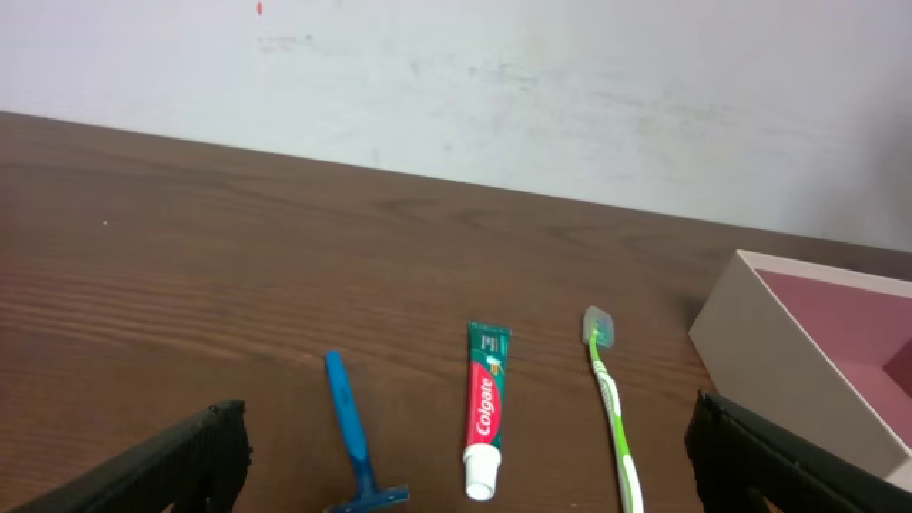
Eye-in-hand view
<question>Based on this wrist cam shot, is the red-and-teal toothpaste tube at pixel (489, 337) left of where the TCP is now? Write 1 for yes and 0 for no.</question>
<answer>0</answer>
<question>Is the gap between the fingertips and the toothbrush handle at pixel (624, 468) smaller than 0.1 meters? Write 1 for yes and 0 for no.</question>
<answer>0</answer>
<question>Distance, please: fingertips to the blue plastic razor at pixel (344, 399).</question>
<answer>about 0.205 meters</answer>
<question>How far does the arm still need to advance before the fingertips are even with the red-and-teal toothpaste tube at pixel (489, 337)?</question>
<answer>about 0.219 meters</answer>
